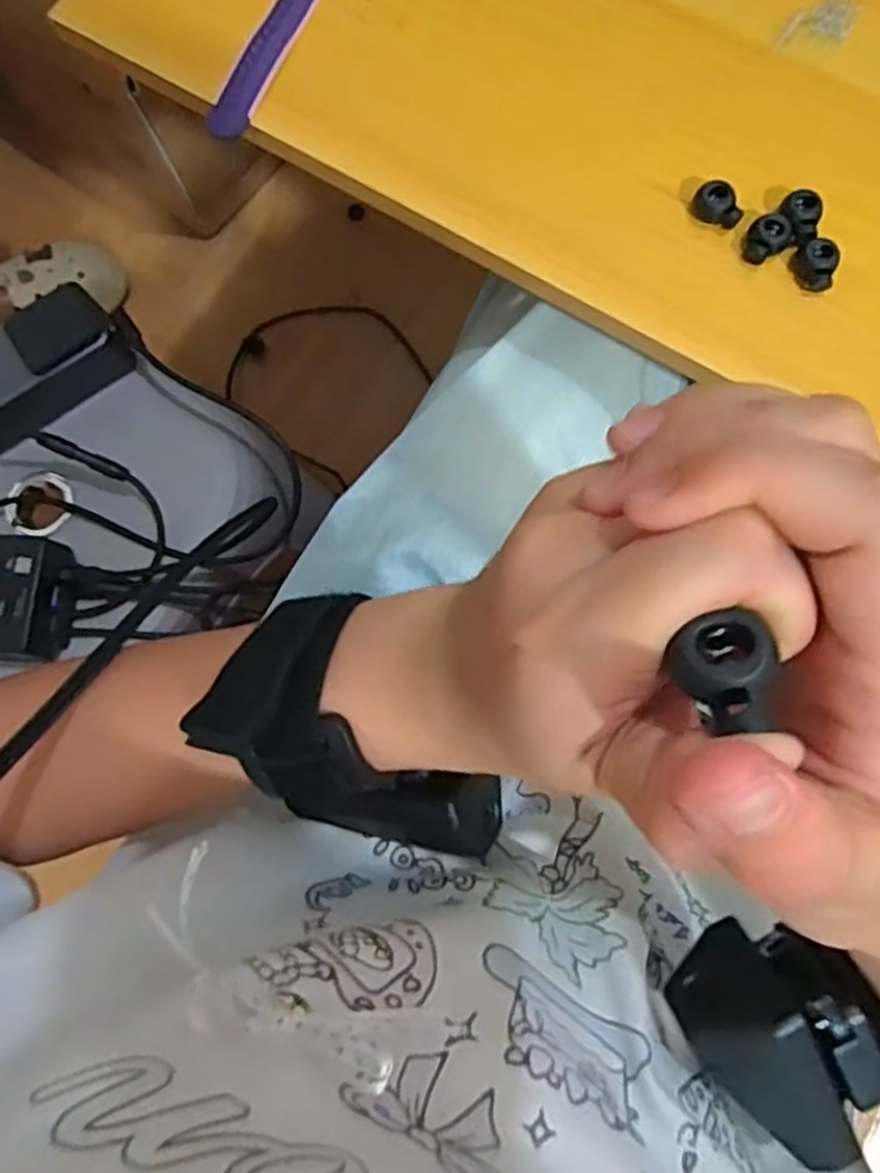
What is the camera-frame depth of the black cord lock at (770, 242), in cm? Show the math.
Opposite edges: (741, 254), (791, 225)
True size across the view ~ 2.5 cm
Apparent size = sqrt((791 - 741)**2 + (254 - 225)**2) = 58 px
Focal length ~ 780 px
Depth = focal length * true size / apparent size = 780 * 2.5 / 58 = 33.6 cm
